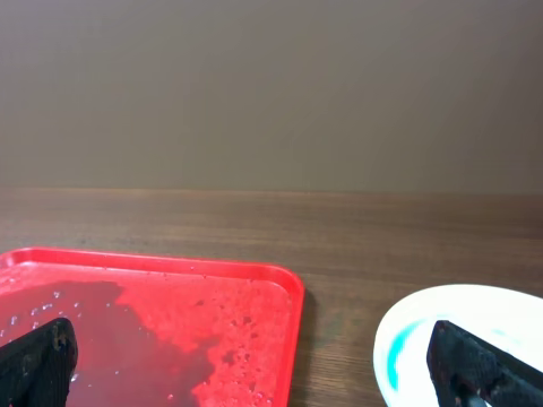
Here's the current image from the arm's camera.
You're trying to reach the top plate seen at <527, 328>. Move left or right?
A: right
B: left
A
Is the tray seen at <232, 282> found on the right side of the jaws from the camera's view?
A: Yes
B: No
B
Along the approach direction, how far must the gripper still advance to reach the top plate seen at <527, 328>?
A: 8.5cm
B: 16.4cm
B
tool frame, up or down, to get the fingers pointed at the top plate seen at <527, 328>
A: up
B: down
B
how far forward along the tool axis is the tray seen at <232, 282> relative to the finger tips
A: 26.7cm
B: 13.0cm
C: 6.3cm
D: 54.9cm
A
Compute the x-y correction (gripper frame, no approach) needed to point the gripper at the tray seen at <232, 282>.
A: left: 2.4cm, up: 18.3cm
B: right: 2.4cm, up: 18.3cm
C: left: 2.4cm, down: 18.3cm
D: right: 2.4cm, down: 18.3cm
C
